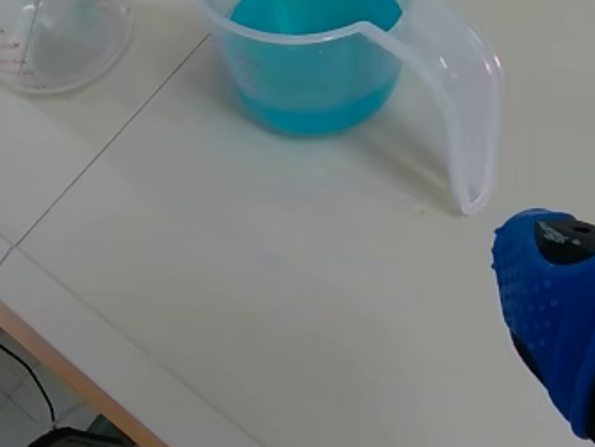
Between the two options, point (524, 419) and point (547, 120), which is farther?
point (547, 120)

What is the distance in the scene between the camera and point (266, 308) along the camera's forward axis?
0.945ft

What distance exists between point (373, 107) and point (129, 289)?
0.131 meters

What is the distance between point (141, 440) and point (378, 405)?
0.094 m

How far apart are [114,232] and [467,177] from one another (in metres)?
0.154

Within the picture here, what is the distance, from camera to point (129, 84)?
340 millimetres

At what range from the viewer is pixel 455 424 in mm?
262

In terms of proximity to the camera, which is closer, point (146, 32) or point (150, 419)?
point (150, 419)

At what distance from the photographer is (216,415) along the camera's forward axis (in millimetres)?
273

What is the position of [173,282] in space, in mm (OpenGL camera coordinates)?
(-53, -25, -297)

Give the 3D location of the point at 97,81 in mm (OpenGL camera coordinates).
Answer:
(-100, 71, -344)

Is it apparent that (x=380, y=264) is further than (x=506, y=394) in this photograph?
Yes

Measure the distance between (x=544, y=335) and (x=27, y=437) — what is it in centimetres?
129.1

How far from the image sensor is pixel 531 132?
0.307m

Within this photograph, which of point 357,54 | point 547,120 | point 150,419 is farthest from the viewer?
point 547,120

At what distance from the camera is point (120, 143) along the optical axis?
1.075 ft

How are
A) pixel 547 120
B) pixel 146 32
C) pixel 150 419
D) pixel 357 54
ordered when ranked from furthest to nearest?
pixel 146 32 > pixel 547 120 > pixel 150 419 > pixel 357 54

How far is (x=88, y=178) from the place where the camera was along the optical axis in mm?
322

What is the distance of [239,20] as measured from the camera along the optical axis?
0.301 meters

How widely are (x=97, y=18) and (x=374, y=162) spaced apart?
0.142m

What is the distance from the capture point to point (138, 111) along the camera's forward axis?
1.095 ft

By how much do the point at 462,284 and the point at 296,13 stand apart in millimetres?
138

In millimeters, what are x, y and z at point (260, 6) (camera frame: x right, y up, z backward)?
(-16, 96, -306)
